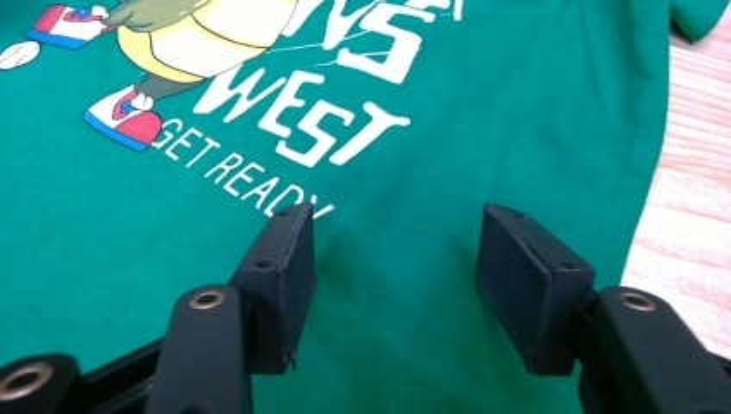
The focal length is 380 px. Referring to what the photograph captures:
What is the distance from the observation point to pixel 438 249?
0.324ft

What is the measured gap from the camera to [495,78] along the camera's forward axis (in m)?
0.142

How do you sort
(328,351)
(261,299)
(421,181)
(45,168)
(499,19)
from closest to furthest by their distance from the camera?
1. (261,299)
2. (328,351)
3. (421,181)
4. (45,168)
5. (499,19)

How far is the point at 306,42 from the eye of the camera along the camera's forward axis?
0.151 metres

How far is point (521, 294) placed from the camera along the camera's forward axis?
74 mm

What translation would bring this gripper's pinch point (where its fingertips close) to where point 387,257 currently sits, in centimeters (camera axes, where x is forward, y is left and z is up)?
(-1.5, 0.3, -0.7)

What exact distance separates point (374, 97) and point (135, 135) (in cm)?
8.7

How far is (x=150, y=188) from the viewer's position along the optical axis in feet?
0.407

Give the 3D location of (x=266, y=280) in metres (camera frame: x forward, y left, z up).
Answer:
(0.066, 0.017, -0.013)

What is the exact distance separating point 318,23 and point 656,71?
133 mm

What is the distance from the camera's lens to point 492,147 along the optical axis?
12.7cm

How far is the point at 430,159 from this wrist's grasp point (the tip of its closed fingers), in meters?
0.023

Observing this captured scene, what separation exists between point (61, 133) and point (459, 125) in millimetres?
144

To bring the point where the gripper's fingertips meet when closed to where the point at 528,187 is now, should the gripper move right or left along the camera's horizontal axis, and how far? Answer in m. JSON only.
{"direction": "right", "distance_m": 0.040}

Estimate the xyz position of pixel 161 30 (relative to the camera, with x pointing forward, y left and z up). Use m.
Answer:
(0.157, 0.086, 0.075)

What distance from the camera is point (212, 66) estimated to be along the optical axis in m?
0.147

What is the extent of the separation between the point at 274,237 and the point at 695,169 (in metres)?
0.136

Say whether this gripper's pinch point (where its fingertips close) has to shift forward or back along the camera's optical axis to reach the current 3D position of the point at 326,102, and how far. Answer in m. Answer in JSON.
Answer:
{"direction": "forward", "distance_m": 0.025}

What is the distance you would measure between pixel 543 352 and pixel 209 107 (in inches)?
5.14

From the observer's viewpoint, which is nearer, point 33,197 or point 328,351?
point 328,351

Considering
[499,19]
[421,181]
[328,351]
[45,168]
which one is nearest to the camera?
[328,351]

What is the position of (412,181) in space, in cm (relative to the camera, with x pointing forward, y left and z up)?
(10.8, -1.4, 0.7)

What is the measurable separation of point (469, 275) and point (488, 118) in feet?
0.211

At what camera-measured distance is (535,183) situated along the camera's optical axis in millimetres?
114

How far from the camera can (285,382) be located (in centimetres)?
8.5

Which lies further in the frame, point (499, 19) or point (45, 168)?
point (499, 19)

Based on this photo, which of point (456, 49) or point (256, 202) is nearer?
point (256, 202)
